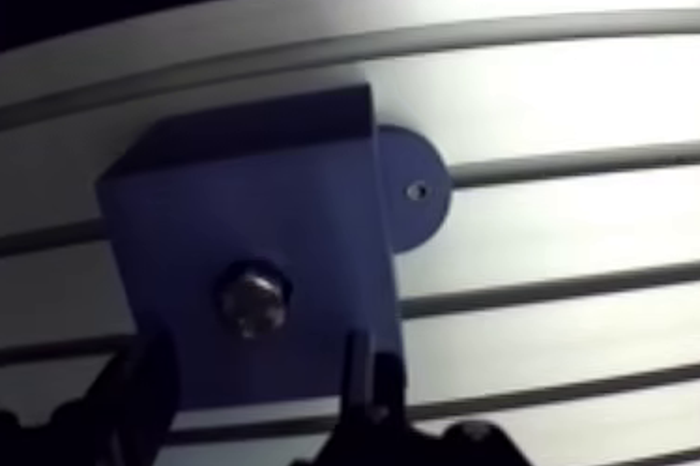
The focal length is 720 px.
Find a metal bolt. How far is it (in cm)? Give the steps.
Position in the image: (253, 291)
Opposite edges: (253, 266), (253, 337)
Size in pixels = 337 - 266 = 71 px
True size ~ 1.9 cm
Distance = focal length * true size / size in pixels = 720 * 1.9 / 71 = 19.3 cm
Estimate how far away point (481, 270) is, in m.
0.267
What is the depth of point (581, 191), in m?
0.254
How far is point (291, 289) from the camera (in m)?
0.189
